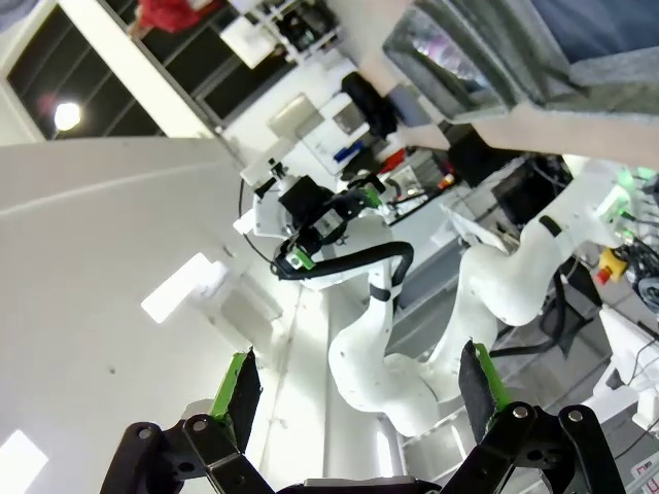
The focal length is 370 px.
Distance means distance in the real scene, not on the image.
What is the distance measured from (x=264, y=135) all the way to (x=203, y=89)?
1305mm

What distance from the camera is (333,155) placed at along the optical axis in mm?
5603

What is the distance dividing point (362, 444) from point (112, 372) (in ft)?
7.556

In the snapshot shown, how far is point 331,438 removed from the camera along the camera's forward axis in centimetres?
271.5

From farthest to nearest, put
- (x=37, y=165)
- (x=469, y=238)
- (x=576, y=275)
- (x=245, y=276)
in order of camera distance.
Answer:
(x=245, y=276) → (x=469, y=238) → (x=576, y=275) → (x=37, y=165)

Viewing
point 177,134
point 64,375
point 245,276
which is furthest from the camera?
point 177,134

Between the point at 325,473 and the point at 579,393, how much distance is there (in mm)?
2119

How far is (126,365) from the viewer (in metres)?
1.658

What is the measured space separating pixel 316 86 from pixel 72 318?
4.991 m

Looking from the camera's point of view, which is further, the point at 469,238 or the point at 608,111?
the point at 469,238

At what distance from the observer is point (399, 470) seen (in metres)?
2.994

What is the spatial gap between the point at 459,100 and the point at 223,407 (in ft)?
2.514

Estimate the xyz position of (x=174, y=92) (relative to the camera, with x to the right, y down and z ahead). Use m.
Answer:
(-2.397, -2.594, 5.213)

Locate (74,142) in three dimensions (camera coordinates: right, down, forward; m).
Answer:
(-1.919, -0.872, 2.327)

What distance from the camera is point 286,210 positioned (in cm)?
49.4

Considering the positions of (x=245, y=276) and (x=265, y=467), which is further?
(x=245, y=276)

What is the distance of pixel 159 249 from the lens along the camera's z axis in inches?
101.15

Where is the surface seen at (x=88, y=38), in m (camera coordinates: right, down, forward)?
(-4.131, -3.779, 4.783)

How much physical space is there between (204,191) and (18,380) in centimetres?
310.1

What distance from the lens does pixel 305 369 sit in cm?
315.9

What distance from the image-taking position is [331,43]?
4960 mm

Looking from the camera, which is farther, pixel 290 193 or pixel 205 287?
pixel 205 287

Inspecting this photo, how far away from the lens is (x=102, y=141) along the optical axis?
8.842 feet
